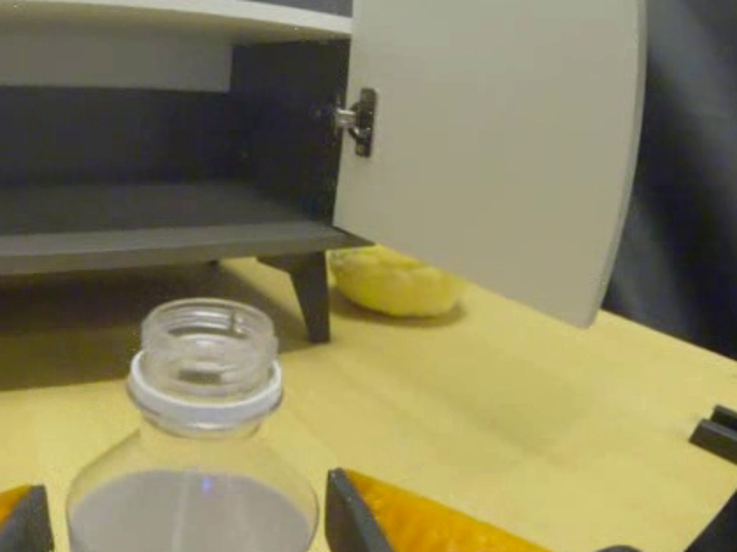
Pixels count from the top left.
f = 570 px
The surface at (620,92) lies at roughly 0.297 meters from the camera.
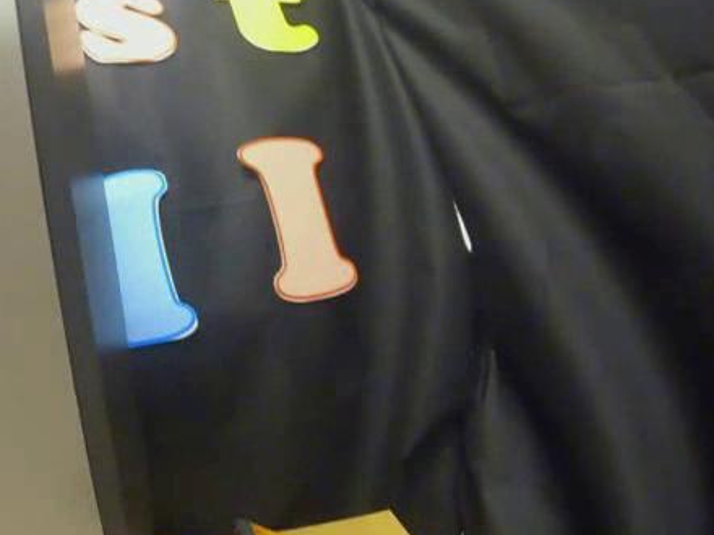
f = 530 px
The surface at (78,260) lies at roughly 0.246 meters from the camera.
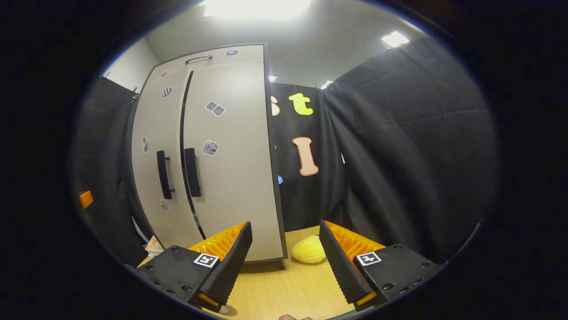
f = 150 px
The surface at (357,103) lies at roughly 0.866 meters from the camera.
